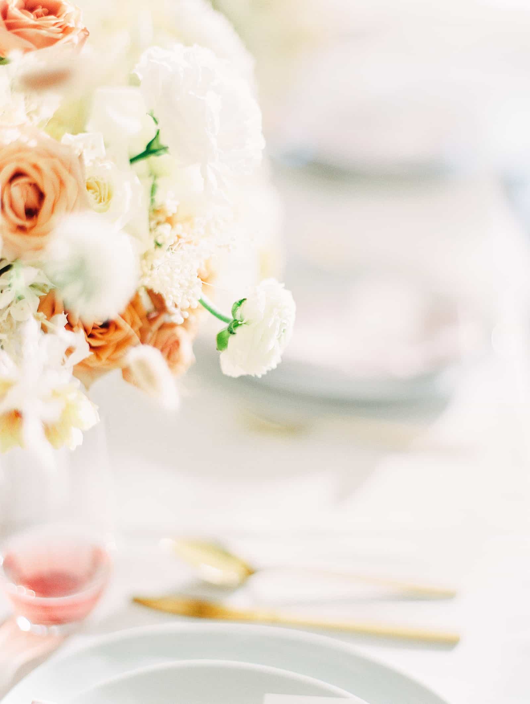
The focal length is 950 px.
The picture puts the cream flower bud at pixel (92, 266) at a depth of five hundred twenty-seven millimetres.
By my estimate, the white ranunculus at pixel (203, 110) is five hundred one millimetres from the camera.
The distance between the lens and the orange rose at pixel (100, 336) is five hundred fifty millimetres.
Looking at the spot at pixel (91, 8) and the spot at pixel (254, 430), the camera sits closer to the spot at pixel (91, 8).
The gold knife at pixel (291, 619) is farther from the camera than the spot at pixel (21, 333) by one hundred six millimetres.
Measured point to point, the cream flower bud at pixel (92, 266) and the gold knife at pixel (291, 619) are two hundred seventy-one millimetres apart.
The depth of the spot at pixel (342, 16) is six hundred seventeen millimetres.
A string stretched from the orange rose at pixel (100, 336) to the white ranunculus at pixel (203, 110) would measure one hundred forty-two millimetres.
